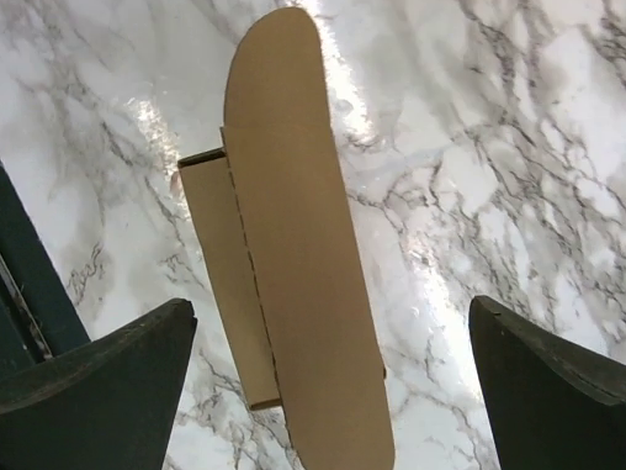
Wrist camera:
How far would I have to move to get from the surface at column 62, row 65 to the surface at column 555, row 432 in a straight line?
320mm
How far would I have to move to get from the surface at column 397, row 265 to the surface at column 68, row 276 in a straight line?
205mm
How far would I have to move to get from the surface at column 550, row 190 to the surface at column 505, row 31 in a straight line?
101mm
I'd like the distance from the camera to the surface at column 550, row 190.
293mm
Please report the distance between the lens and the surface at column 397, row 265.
301mm
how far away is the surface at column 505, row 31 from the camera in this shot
286mm
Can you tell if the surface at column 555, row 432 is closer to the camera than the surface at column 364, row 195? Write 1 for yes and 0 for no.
1
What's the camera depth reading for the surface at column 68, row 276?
311mm
